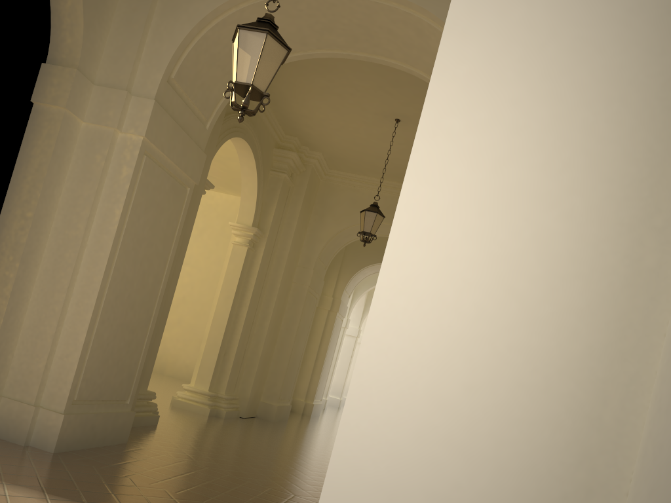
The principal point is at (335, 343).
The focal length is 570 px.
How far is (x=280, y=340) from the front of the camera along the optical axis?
1467 cm

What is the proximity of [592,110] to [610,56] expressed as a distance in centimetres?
11

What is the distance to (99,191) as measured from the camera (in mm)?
6333

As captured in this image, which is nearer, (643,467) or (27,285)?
(643,467)

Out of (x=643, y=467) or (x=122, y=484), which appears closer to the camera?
(x=643, y=467)

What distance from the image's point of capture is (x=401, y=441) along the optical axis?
3.70 feet

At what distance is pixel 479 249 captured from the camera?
114cm

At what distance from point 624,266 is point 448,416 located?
440 mm

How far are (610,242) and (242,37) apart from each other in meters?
4.06

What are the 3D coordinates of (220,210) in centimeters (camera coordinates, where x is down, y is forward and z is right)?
(-466, 2017, -404)

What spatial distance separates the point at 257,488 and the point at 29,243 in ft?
12.3

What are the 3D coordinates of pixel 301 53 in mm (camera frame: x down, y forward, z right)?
(-3801, 7528, -443)

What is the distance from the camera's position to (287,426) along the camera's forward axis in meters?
14.3

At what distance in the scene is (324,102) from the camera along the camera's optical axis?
36.4 feet

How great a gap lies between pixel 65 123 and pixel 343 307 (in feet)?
45.6

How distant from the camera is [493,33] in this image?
1.18 m

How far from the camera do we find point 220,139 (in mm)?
10344

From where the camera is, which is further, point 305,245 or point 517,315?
point 305,245

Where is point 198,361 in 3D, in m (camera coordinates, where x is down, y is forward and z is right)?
(0.43, 13.11, -3.12)

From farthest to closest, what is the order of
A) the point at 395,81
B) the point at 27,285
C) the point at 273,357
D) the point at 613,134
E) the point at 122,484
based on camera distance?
1. the point at 273,357
2. the point at 395,81
3. the point at 27,285
4. the point at 122,484
5. the point at 613,134

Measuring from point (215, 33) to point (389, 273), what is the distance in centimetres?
666

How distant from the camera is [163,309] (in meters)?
9.30

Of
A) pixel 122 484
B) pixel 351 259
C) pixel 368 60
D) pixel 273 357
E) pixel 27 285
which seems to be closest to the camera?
pixel 122 484
